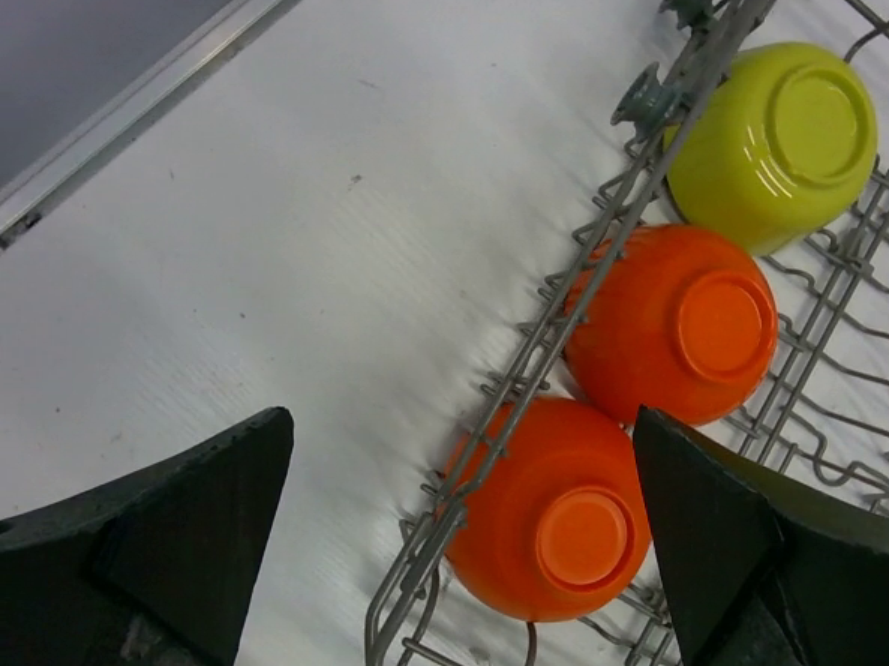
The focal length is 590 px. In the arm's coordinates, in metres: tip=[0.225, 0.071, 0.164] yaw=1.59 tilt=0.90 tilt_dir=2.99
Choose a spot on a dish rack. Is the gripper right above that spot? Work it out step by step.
Dish rack: at (598, 272)
Where the gripper would land: (407, 411)
Offset right in the picture ≈ 0.065 m
Offset up in the picture ≈ 0.058 m
Picture right, in the arm's axes = (cos(yaw), sin(yaw)) = (cos(1.59), sin(1.59)) = (-0.019, 1.000)
Picture up, in the arm's axes = (-sin(yaw), cos(yaw)) = (-1.000, -0.019)
Move = offset right × picture right + offset up × picture up = 0.065 × (-0.019, 1.000) + 0.058 × (-1.000, -0.019) = (-0.059, 0.064) m
Target = tip + move = (0.225, 0.071) + (-0.059, 0.064) = (0.166, 0.135) m
Length of the move = √((-0.059)² + 0.064²) = 0.087 m
Lined up (within 0.02 m)? 0.087 ≥ 0.02, so no
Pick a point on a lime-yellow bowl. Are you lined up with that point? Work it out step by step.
Lime-yellow bowl: at (772, 135)
Where the gripper would land: (407, 411)
Offset right in the picture ≈ 0.162 m
Offset up in the picture ≈ 0.129 m
Picture right, in the arm's axes = (cos(yaw), sin(yaw)) = (cos(1.59), sin(1.59)) = (-0.019, 1.000)
Picture up, in the arm's axes = (-sin(yaw), cos(yaw)) = (-1.000, -0.019)
Move = offset right × picture right + offset up × picture up = 0.162 × (-0.019, 1.000) + 0.129 × (-1.000, -0.019) = (-0.132, 0.160) m
Target = tip + move = (0.225, 0.071) + (-0.132, 0.160) = (0.093, 0.231) m
Length of the move = √((-0.132)² + 0.160²) = 0.207 m
Lined up (within 0.02 m)? 0.207 ≥ 0.02, so no
